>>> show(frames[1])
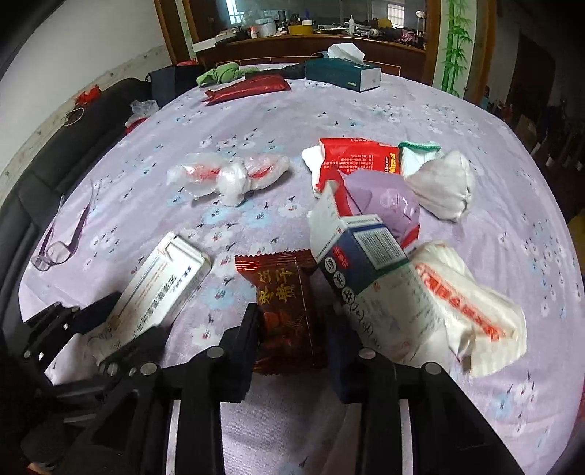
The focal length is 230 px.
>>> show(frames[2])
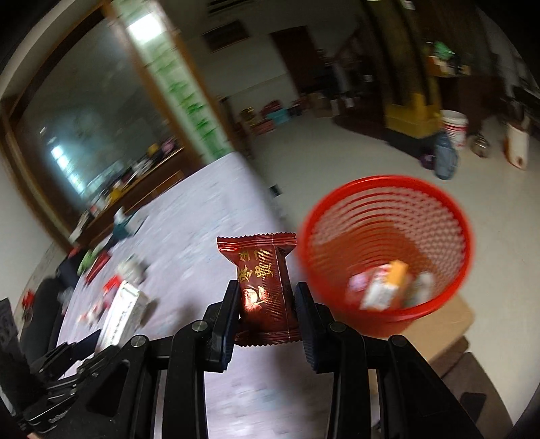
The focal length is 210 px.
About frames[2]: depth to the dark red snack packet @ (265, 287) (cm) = 10.9
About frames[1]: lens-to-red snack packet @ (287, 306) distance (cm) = 11.0
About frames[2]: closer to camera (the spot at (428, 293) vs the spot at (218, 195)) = spot at (428, 293)
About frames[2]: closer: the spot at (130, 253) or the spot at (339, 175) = spot at (130, 253)
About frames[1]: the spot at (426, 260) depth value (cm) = 12.1
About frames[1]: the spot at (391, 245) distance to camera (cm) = 10.5
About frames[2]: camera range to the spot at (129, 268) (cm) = 36.0
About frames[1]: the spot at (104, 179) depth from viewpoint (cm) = 27.4
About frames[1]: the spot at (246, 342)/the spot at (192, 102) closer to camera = spot at (246, 342)
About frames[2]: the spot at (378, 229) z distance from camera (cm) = 29.2
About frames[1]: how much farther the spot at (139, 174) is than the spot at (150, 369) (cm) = 19.3
